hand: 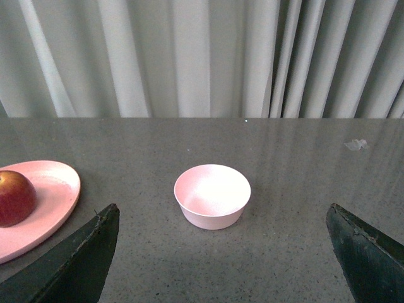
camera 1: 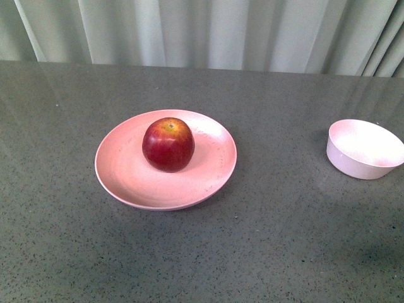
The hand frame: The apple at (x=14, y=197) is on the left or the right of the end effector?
Left
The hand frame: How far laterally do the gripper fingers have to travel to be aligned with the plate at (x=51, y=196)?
275 mm to the left
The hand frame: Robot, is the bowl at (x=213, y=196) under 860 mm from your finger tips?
Yes
